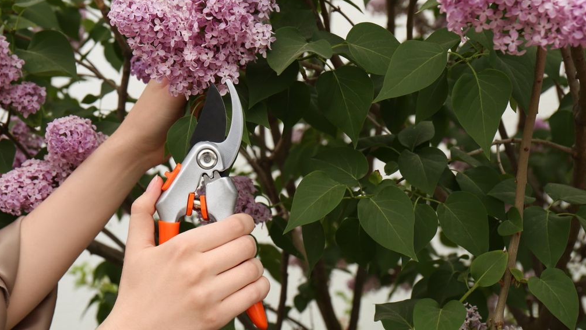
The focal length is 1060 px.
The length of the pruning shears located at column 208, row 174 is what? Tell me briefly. Probably 19.0 centimetres.
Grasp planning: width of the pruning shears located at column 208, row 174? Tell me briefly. That'd be about 5.2 centimetres.
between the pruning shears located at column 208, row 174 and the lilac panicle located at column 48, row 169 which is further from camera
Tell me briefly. It's the lilac panicle.
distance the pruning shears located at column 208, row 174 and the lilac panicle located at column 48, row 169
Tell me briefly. 25.2 centimetres or so.
